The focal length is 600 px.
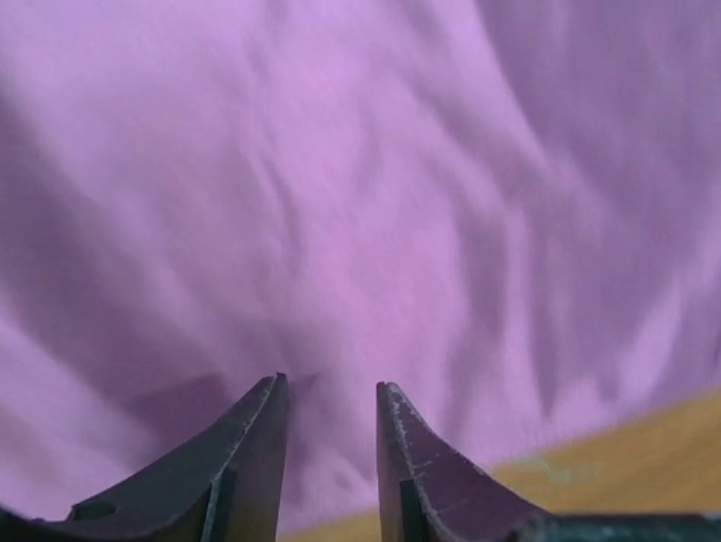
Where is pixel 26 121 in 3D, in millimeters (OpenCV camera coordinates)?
(-77, -34, 138)

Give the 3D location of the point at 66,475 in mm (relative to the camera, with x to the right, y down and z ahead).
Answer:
(-77, 54, 154)

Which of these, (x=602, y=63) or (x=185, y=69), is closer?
(x=185, y=69)

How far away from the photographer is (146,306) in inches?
6.06

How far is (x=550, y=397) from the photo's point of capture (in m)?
0.20

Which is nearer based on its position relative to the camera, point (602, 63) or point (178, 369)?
point (178, 369)

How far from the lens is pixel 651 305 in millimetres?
211

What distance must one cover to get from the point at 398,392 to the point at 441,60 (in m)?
0.09

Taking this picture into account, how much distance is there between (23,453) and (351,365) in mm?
89

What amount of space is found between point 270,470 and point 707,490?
20.6 centimetres

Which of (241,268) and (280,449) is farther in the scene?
(241,268)

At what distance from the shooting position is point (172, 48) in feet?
0.48

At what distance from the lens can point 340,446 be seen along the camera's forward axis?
179 mm

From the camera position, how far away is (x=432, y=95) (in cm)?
17.0

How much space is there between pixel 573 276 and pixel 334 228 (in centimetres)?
8.4

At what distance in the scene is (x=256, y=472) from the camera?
0.339 feet

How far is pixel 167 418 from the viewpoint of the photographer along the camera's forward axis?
0.527ft

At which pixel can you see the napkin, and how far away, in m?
(323, 155), 0.163 m
